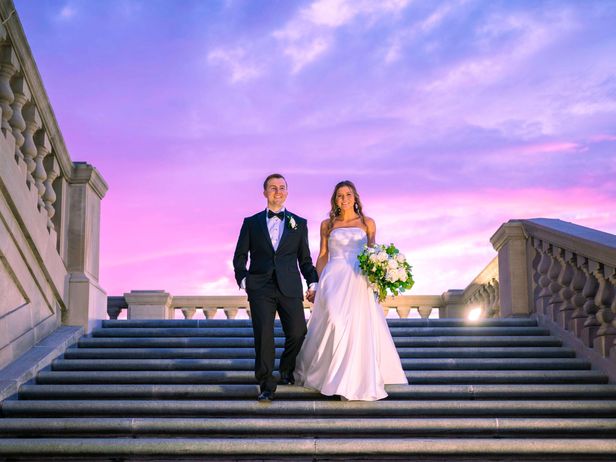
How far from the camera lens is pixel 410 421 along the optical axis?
5.95m

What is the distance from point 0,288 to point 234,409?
9.22 feet

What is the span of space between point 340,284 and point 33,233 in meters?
3.51

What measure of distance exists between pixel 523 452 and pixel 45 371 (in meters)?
4.91

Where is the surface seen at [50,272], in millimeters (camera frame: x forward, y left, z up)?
(8004, 3051, -495)

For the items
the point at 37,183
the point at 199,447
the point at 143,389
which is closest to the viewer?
the point at 199,447

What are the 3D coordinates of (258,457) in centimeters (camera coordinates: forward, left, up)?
(558, 41, -186)

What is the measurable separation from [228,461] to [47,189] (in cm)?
445

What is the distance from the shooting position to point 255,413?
20.5 feet

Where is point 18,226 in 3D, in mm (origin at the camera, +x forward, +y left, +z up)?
(7323, 3137, 46)

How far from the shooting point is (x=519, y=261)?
936cm

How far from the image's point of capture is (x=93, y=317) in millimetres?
8681

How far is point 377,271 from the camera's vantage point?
6.57 meters

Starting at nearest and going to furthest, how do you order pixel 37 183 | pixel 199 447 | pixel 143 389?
1. pixel 199 447
2. pixel 143 389
3. pixel 37 183

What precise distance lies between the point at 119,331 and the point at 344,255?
3264mm

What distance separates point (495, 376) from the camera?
7.02 meters

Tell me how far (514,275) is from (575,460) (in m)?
3.96

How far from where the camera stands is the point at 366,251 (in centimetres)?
677

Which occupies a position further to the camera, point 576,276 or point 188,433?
point 576,276

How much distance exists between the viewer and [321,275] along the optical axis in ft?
23.3

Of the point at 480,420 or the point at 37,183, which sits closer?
the point at 480,420

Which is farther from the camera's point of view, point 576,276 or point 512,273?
point 512,273

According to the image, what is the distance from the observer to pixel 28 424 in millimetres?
5997
